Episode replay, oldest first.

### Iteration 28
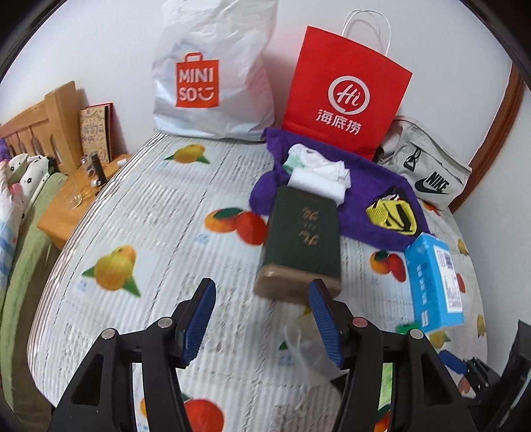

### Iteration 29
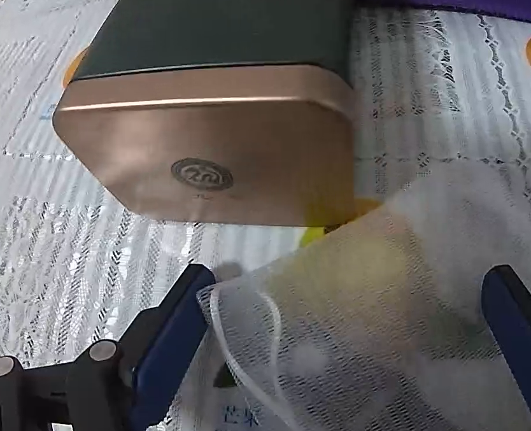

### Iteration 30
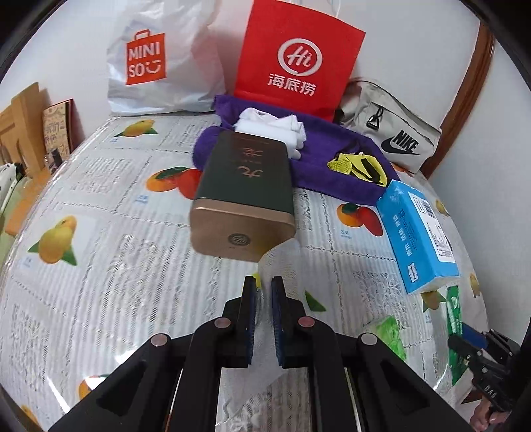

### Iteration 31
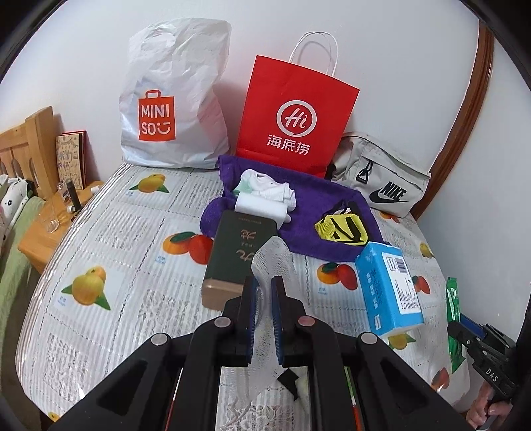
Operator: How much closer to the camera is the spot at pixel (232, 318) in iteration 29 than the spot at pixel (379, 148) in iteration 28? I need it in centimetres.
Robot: 29.9
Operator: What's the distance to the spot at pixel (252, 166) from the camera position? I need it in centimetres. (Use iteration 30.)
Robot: 17.2
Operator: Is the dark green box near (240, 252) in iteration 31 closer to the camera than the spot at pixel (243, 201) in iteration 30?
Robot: no
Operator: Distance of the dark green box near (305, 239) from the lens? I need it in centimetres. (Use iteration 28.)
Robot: 19.9
